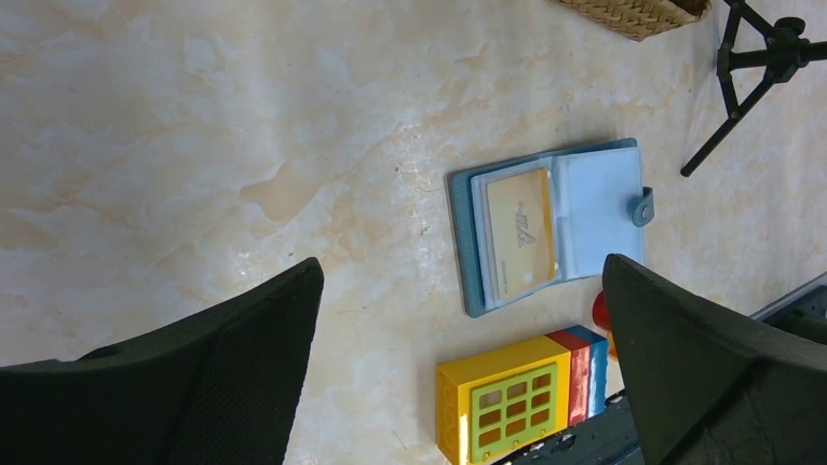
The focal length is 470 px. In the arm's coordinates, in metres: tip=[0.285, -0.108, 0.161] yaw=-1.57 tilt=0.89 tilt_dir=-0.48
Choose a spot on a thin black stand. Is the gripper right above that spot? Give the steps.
Thin black stand: pixel (789, 52)
Spot straight below the gripper: (343, 215)
Offset right in the image ≈ 0.338 m
Offset up in the image ≈ 0.118 m
Image right, in the arm's axes = (cos(yaw), sin(yaw)) = (cos(-1.57), sin(-1.57)) = (0.001, -1.000)
Image up, in the arm's axes = (-sin(yaw), cos(yaw)) = (1.000, 0.001)
Move = offset right × image right + offset up × image up = 0.338 × (0.001, -1.000) + 0.118 × (1.000, 0.001) = (0.118, -0.338) m
Goal = tip + move = (0.285, -0.108) + (0.118, -0.338) = (0.403, -0.446) m
Distance to move = √(0.118² + (-0.338)²) = 0.358 m
Lined up (within 0.02 m)? 0.358 ≥ 0.02, so no
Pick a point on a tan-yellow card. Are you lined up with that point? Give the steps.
Tan-yellow card: pixel (519, 192)
Spot straight below the gripper: (343, 215)
Offset right in the image ≈ 0.120 m
Offset up in the image ≈ 0.010 m
Image right, in the arm's axes = (cos(yaw), sin(yaw)) = (cos(-1.57), sin(-1.57)) = (0.001, -1.000)
Image up, in the arm's axes = (-sin(yaw), cos(yaw)) = (1.000, 0.001)
Move = offset right × image right + offset up × image up = 0.120 × (0.001, -1.000) + 0.010 × (1.000, 0.001) = (0.010, -0.120) m
Goal = tip + move = (0.285, -0.108) + (0.010, -0.120) = (0.295, -0.228) m
Distance to move = √(0.010² + (-0.120)²) = 0.120 m
Lined up (within 0.02 m)? 0.120 ≥ 0.02, so no
